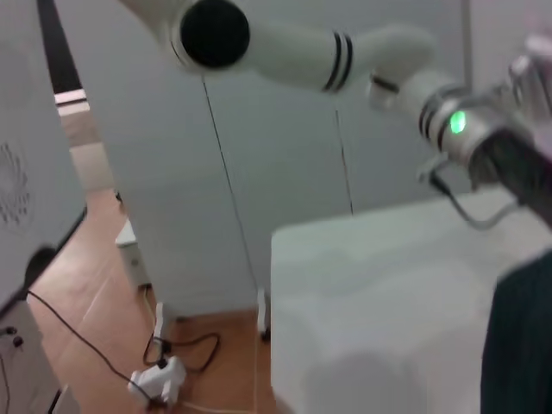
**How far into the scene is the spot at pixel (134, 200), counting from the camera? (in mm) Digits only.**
1761

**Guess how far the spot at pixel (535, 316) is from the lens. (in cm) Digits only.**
25.0

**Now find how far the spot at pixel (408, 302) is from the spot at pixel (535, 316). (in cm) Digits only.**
34.7

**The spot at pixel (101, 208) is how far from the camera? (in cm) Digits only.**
302.7

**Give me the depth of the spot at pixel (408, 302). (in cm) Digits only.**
59.3

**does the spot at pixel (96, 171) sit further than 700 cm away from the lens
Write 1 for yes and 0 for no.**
0

